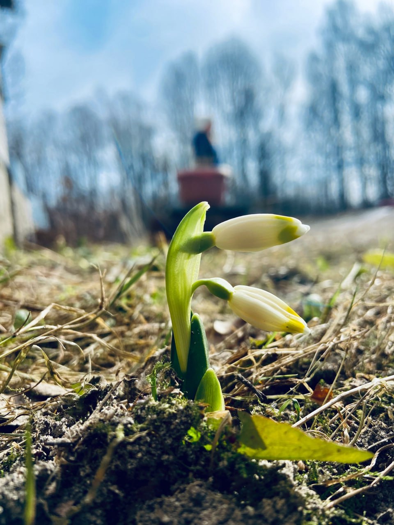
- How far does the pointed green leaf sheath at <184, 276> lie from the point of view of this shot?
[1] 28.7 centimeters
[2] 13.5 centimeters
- 2
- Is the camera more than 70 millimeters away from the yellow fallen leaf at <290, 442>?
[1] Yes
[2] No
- 1
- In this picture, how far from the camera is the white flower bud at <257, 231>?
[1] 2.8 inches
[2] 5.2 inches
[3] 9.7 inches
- 2
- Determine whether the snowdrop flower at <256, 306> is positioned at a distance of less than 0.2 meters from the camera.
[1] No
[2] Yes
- 2
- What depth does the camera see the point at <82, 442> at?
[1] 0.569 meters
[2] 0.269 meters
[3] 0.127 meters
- 3
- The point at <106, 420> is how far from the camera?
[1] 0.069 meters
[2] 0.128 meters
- 2
